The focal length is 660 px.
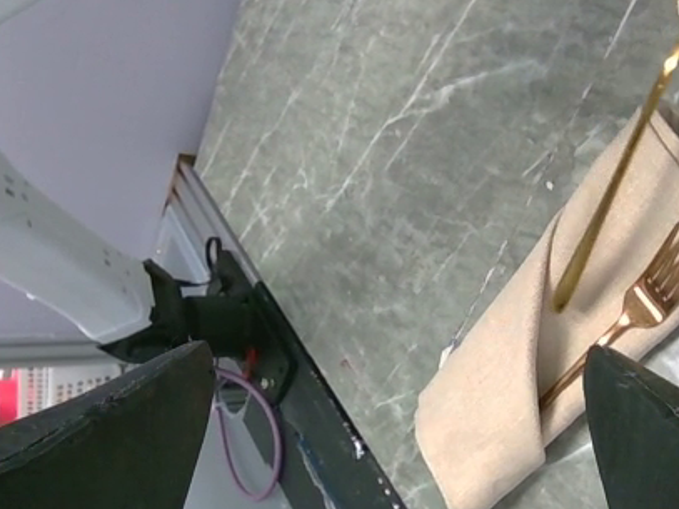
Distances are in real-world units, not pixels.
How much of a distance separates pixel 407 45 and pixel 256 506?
46.0cm

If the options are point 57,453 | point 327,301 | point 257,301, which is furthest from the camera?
point 257,301

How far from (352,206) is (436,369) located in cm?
16.6

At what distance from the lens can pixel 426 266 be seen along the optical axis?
0.47m

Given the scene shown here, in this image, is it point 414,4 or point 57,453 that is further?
point 414,4

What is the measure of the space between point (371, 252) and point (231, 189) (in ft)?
0.93

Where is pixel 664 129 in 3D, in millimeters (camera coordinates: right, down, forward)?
(149, -58, 287)

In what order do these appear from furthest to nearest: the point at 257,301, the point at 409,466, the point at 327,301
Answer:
1. the point at 257,301
2. the point at 327,301
3. the point at 409,466

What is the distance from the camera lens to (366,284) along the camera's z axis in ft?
1.74

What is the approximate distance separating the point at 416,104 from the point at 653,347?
25.7 cm

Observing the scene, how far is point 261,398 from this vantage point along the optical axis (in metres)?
0.64

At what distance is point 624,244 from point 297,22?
0.44 metres

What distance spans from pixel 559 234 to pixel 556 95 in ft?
0.31

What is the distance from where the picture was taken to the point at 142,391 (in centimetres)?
11.8

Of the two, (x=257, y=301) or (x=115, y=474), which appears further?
(x=257, y=301)

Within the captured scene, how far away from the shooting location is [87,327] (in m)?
0.55

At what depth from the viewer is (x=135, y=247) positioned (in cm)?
93.6

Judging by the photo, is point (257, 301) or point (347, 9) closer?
point (347, 9)

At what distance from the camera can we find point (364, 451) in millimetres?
519

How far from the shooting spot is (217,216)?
787 millimetres

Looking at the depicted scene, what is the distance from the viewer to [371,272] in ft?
1.72

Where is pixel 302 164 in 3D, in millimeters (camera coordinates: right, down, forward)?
(-33, -84, 628)

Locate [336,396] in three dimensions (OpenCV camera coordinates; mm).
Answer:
(-2, 121, 559)
